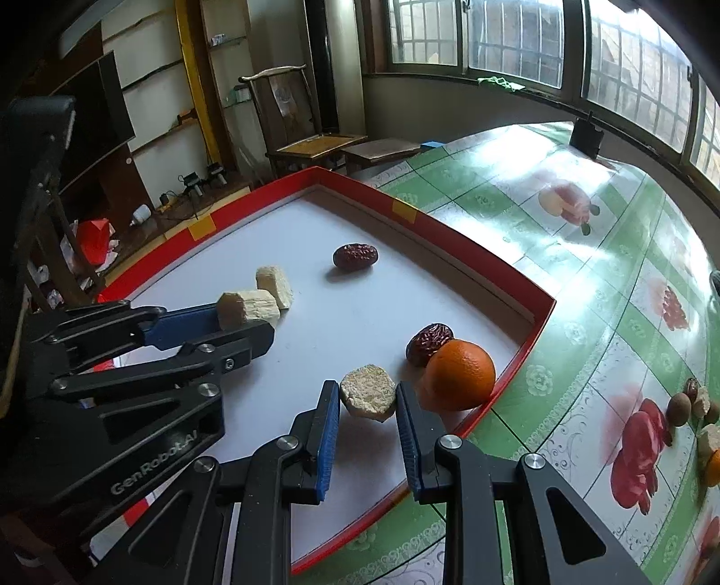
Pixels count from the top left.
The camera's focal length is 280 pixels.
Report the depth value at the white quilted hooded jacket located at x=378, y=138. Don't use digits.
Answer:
No white quilted hooded jacket in view
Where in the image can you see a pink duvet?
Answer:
Not in view
